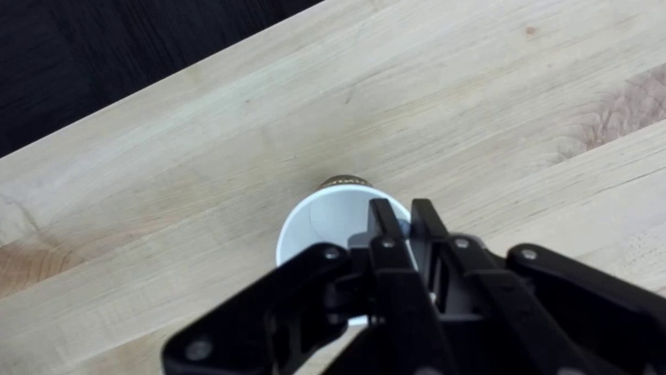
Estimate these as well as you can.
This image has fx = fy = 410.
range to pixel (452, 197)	34.1 cm
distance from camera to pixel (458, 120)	32.8 cm
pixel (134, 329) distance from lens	37.1 cm
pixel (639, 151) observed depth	33.2 cm
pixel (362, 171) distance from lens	33.8 cm
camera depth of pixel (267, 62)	32.0 cm
